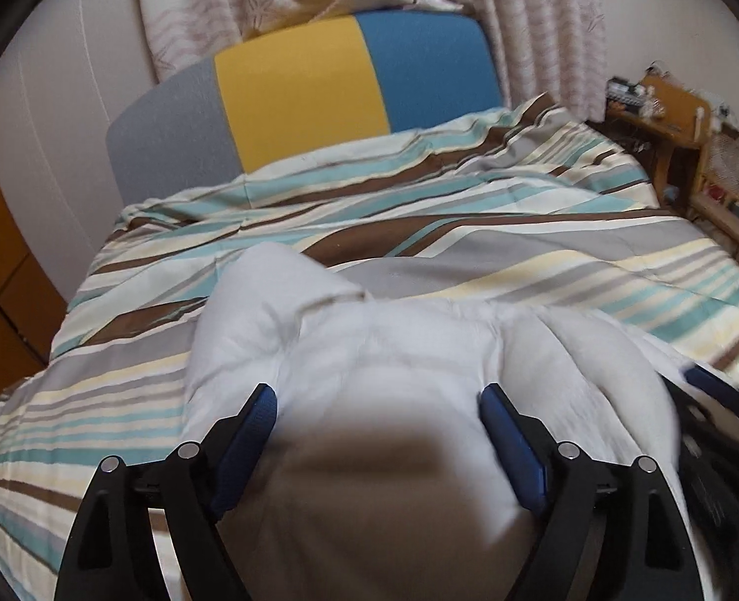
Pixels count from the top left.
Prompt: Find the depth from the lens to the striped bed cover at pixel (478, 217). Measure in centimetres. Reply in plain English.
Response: From the lens, the striped bed cover at pixel (478, 217) is about 24 centimetres away.

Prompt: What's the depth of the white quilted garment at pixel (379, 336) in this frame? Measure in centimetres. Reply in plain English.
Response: The estimated depth of the white quilted garment at pixel (379, 336) from the camera is 12 centimetres.

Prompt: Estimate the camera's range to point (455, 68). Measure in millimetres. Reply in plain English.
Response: From the viewpoint of this photo, point (455, 68) is 642 millimetres away.

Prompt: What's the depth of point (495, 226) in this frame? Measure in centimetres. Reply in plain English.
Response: The camera sees point (495, 226) at a depth of 23 centimetres.

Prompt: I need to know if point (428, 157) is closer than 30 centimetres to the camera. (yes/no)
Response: No

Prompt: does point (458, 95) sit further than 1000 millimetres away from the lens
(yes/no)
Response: No

